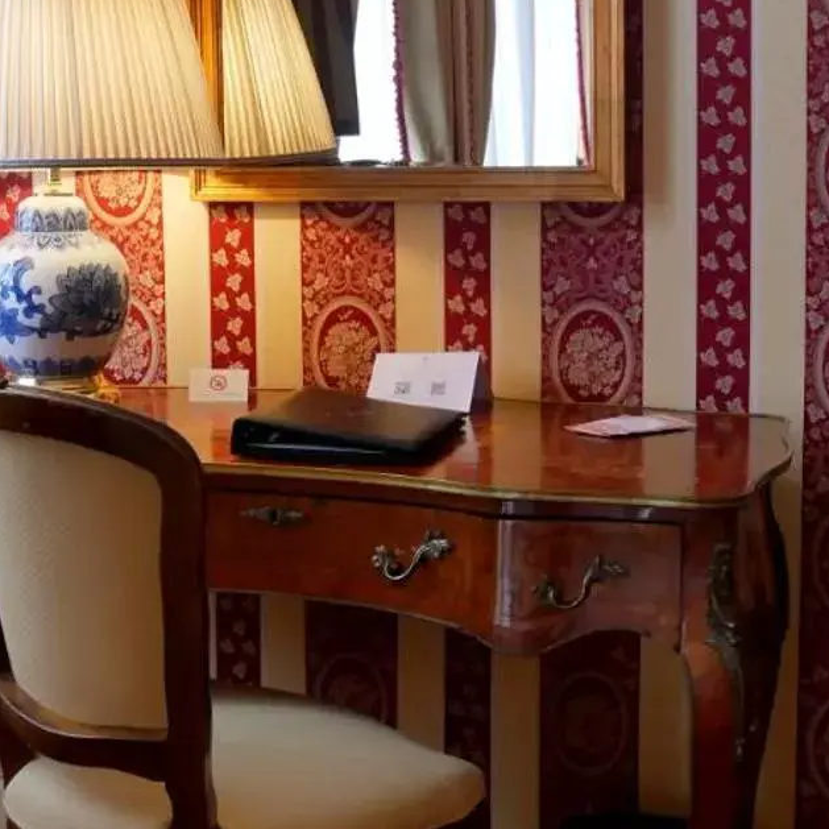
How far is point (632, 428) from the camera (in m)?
2.404
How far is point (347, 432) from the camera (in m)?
2.264
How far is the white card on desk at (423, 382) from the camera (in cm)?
255.1
